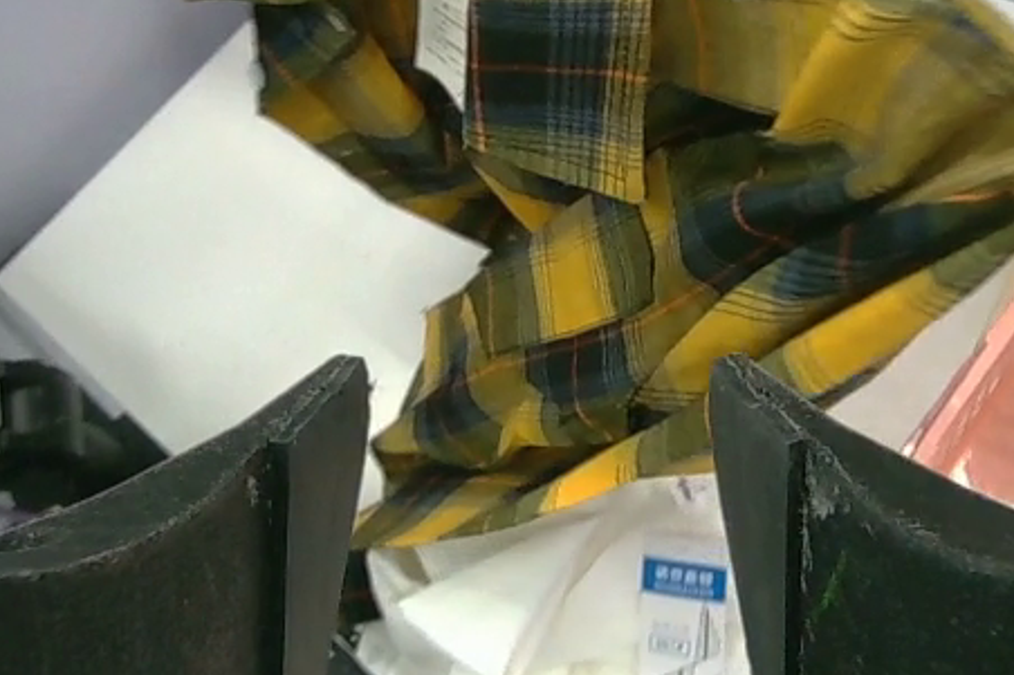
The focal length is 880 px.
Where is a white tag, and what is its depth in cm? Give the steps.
Position in the image: (680, 568)
Edge pixels: (640, 616), (725, 616)
Apparent span = 725 - 640 = 85 px
Actual span: about 4.8 cm
Depth = focal length * actual span / apparent span = 880 * 4.8 / 85 = 49.7 cm
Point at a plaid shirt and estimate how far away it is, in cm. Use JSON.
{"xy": [745, 133], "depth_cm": 26.6}
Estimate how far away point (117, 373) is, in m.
0.740
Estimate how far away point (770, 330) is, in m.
0.256
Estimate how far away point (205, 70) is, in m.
0.868
